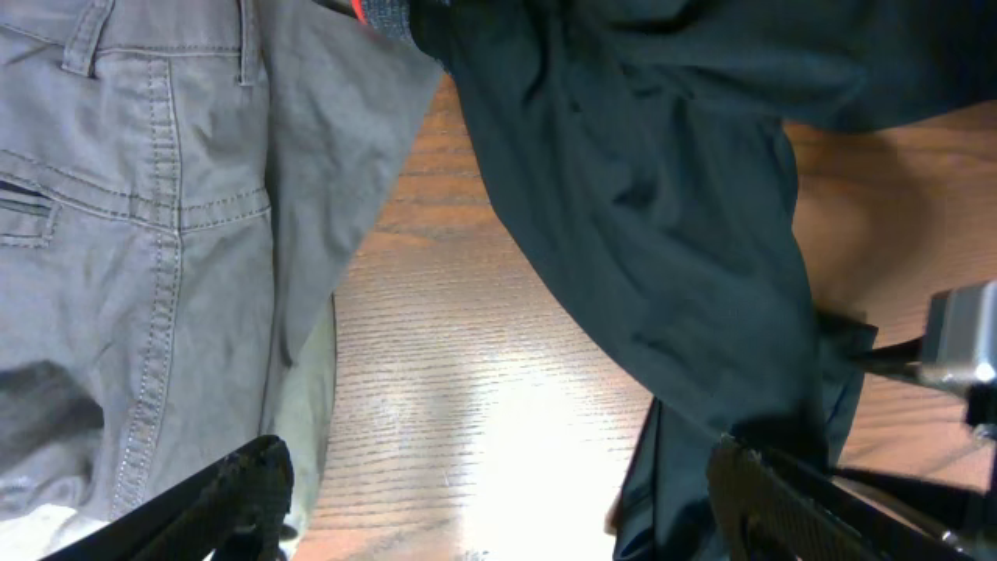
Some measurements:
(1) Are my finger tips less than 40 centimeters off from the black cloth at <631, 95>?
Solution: Yes
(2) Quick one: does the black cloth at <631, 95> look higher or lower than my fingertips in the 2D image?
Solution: Higher
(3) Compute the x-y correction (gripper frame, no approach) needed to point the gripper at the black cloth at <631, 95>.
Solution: 7.1 centimeters right and 4.2 centimeters up
